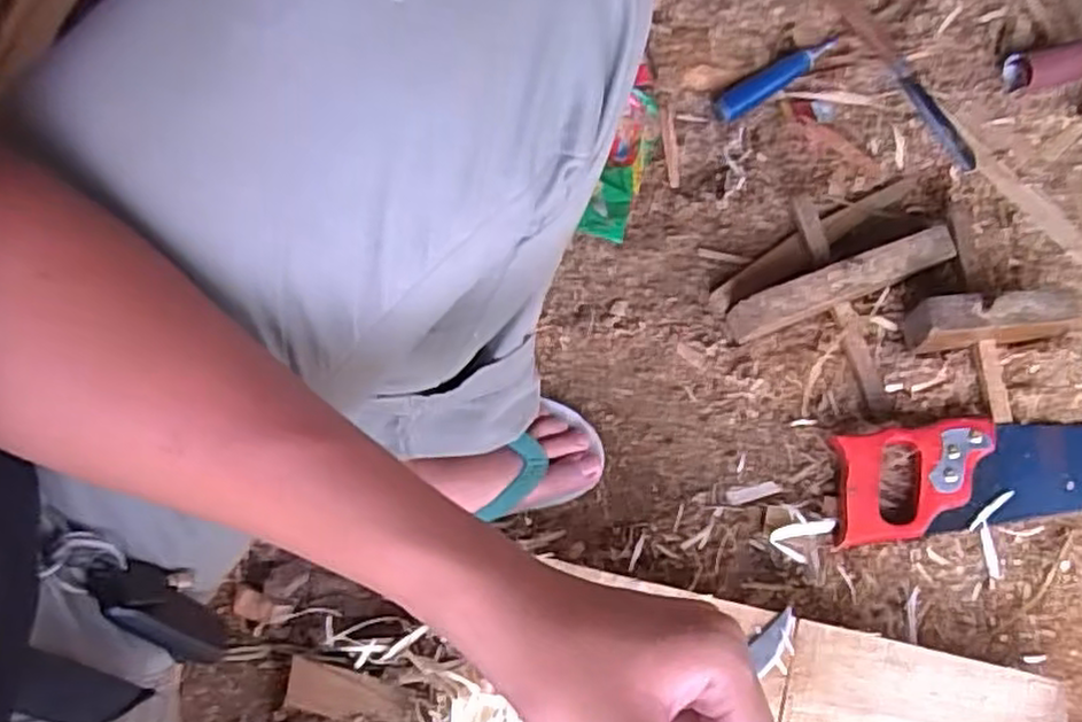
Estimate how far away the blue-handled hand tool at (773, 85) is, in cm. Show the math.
Opposite edges: (714, 118), (836, 37)
Physical size parallel to the image plane ≈ 13.7 cm
Size in pixels = sqrt((836 - 714)^2 + (118 - 37)^2) = 146 px
Focal length ≈ 810 px
Distance = focal length * physical size / size in pixels = 810 * 13.7 / 146 = 76.0 cm
